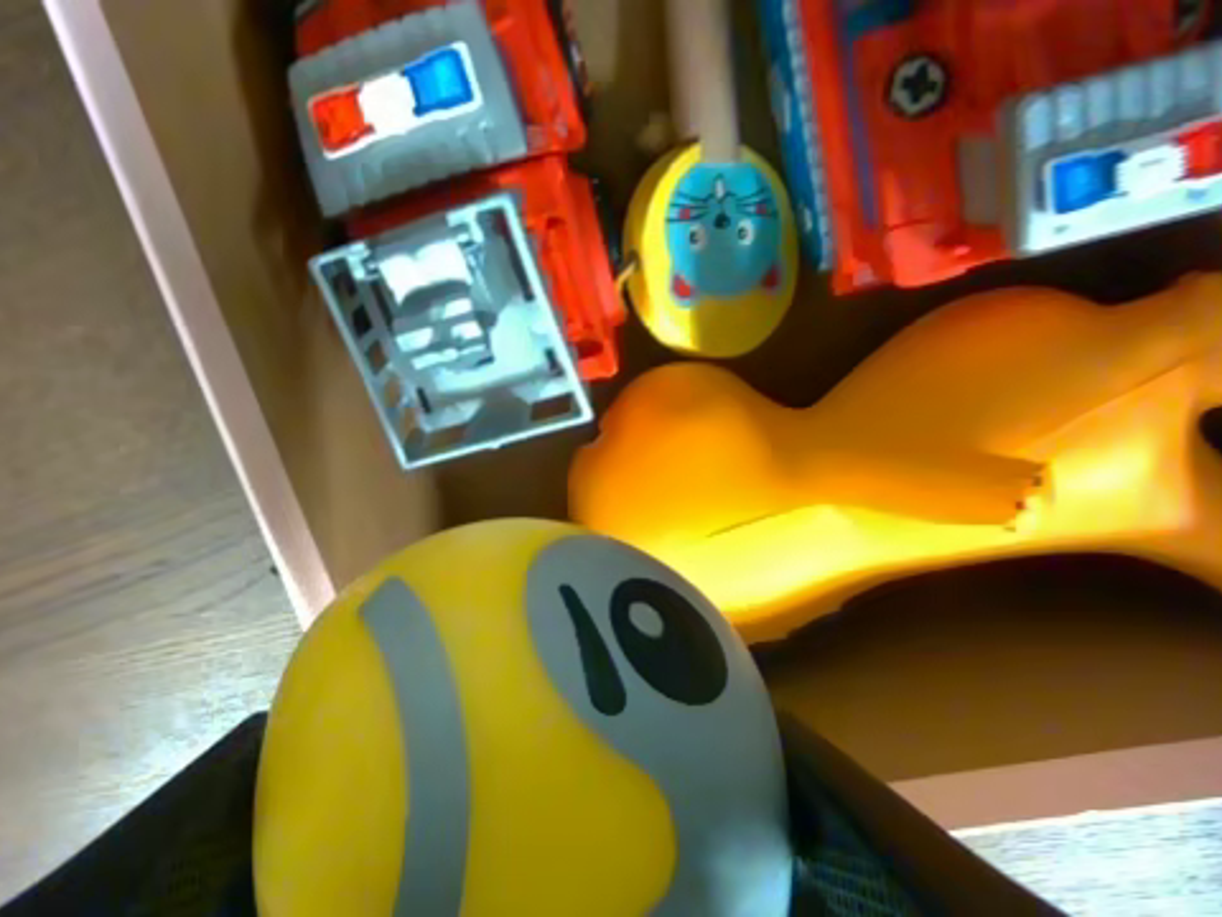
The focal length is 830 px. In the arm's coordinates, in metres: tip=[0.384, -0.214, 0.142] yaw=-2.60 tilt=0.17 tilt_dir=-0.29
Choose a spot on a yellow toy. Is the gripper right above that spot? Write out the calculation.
Yellow toy: at (523, 750)
Spot straight below the gripper: (578, 459)
Gap right in the picture ≈ 0.003 m
Gap up in the picture ≈ 0.018 m (measured in the arm's xy plane; from this camera angle, the point appears below the landing spot)
Picture right, in the arm's axes = (cos(yaw), sin(yaw)) = (cos(-2.60), sin(-2.60)) = (-0.857, -0.516)
Picture up, in the arm's axes = (-sin(yaw), cos(yaw)) = (0.516, -0.857)
Move = gap right · picture right + gap up · picture up = 0.003 · (-0.857, -0.516) + 0.018 · (0.516, -0.857) = (0.007, -0.017) m
Target = tip + move = (0.384, -0.214) + (0.007, -0.017) = (0.391, -0.231) m
Length of the move = √(0.007² + (-0.017)²) = 0.018 m
Lined up (within 0.02 m)? 0.018 < 0.02, so yes
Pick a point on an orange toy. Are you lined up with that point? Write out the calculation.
Orange toy: at (1004, 444)
Spot straight below the gripper: (578, 459)
Gap right in the picture ≈ 0.083 m
Gap up in the picture ≈ 0.016 m
Picture right, in the arm's axes = (cos(yaw), sin(yaw)) = (cos(-2.60), sin(-2.60)) = (-0.857, -0.516)
Picture up, in the arm's axes = (-sin(yaw), cos(yaw)) = (0.516, -0.857)
Move = gap right · picture right + gap up · picture up = 0.083 · (-0.857, -0.516) + 0.016 · (0.516, -0.857) = (-0.063, -0.057) m
Target = tip + move = (0.384, -0.214) + (-0.063, -0.057) = (0.321, -0.271) m
Length of the move = √((-0.063)² + (-0.057)²) = 0.085 m
Lined up (within 0.02 m)? 0.085 ≥ 0.02, so no
